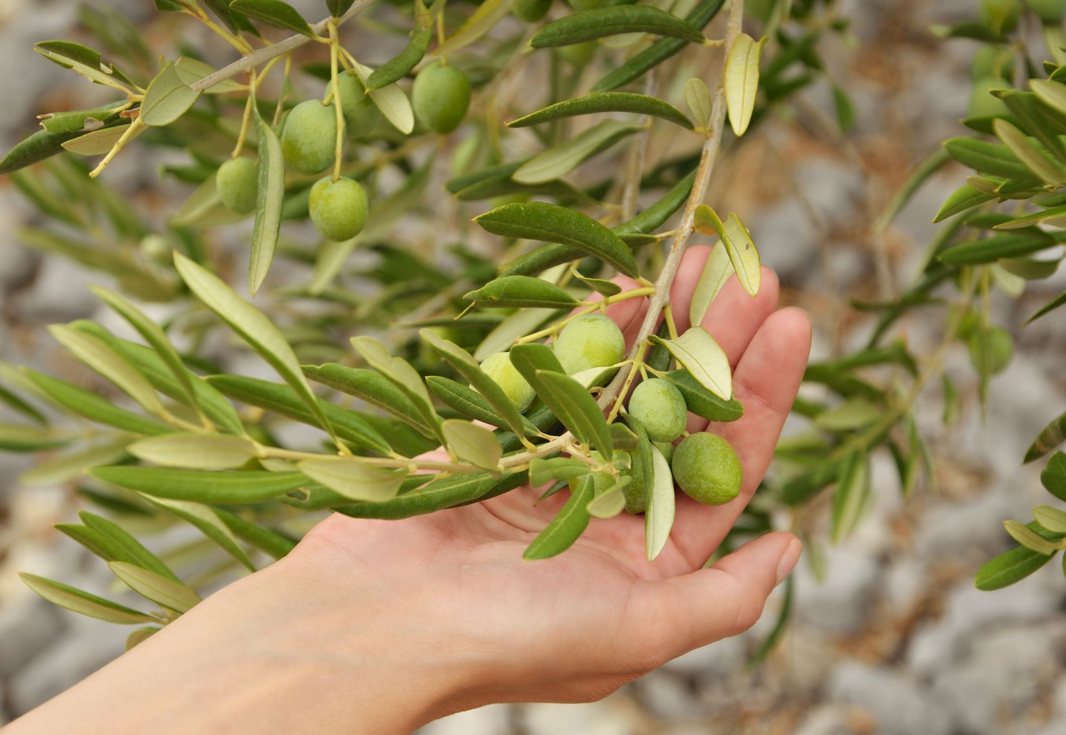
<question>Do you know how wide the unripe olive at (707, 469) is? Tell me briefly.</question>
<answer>About 19 mm across.</answer>
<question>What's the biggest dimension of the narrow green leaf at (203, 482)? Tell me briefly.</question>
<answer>Around 51 mm, longest side.</answer>
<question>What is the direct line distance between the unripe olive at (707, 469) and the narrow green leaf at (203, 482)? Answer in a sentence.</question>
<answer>It comes to 145 mm.</answer>
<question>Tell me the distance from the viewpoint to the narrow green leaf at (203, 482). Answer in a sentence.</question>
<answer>It's roughly 310 mm from the lens.</answer>
